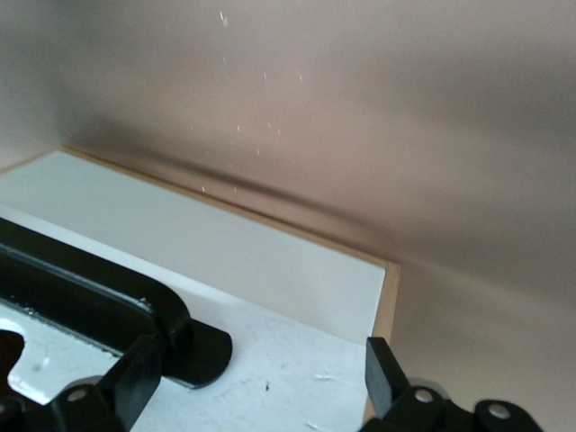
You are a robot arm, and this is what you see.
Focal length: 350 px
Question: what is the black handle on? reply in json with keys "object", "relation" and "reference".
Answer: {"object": "black handle", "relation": "on", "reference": "white panel"}

Question: In the actual world, the panel at (298, 369) is how far from the spot at (56, 355), in inches? Digits only.
Answer: 4.8

Question: I'd like the distance from the camera to the handle at (90, 298). (Unit: inches) Digits only.
Answer: 6.6

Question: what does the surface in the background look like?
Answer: it's a plain, smooth brownish-grey surface with a few small pale marks on it.

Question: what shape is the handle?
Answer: it's a long bar with a rounded bend leading to a flat, rounded foot at the end.

